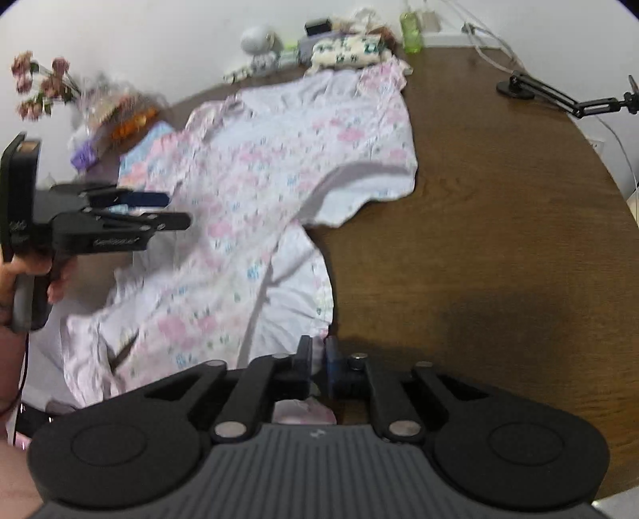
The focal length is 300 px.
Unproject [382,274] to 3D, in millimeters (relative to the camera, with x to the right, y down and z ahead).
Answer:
(41, 3, 196)

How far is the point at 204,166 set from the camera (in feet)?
1.180

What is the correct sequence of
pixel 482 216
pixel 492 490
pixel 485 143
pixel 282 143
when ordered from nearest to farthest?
pixel 492 490, pixel 482 216, pixel 485 143, pixel 282 143

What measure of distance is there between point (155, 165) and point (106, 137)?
60.7cm

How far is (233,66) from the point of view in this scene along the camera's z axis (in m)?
0.654

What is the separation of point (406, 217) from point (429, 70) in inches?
13.70

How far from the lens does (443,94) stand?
1.063 ft

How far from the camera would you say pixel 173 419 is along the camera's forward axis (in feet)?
0.180

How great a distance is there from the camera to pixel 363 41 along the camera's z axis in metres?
0.403

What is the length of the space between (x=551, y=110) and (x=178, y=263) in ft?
1.545

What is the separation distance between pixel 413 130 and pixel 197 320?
281 mm

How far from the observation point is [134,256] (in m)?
0.271

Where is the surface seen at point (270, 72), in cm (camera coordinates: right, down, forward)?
(-12.1, -48.0, 60.2)

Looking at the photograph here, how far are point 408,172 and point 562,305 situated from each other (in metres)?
0.158

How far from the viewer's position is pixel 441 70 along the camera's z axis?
377mm

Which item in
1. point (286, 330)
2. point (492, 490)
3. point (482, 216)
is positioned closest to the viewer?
point (492, 490)

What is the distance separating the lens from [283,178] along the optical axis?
0.281 m

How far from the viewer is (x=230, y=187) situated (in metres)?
0.302

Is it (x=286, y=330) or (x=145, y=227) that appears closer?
(x=286, y=330)

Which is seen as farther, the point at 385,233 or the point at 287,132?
the point at 287,132

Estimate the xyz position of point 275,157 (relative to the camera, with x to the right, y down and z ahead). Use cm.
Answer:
(-4.9, -12.5, 31.3)

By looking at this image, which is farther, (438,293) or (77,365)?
(77,365)

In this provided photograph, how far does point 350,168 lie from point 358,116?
0.119 metres
